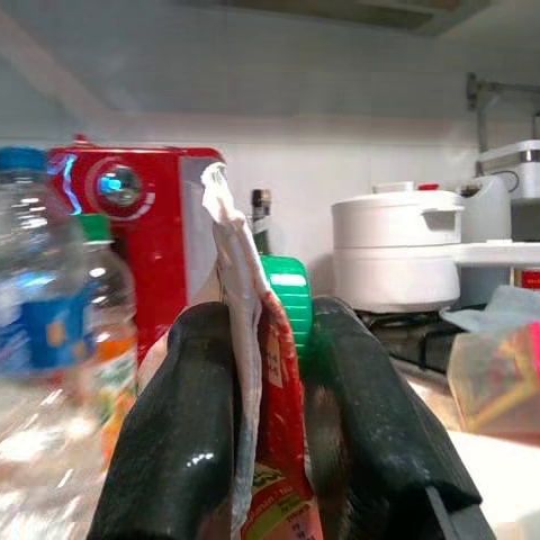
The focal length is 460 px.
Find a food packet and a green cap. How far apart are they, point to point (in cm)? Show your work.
Food packet: pixel (503, 371), depth ≈ 33.7 cm
Green cap: pixel (96, 225), depth ≈ 32.1 cm
Difference in the image plane ≈ 31.4 cm
Depth difference = 33.7 − 32.1 = 1.6 cm
Straight-line distance = √(difference in the image plane² + depth difference²) = √(31.4² + 1.6²) = 31.4 cm
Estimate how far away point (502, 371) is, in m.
0.338
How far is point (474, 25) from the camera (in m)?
0.901
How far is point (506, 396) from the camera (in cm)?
33.1
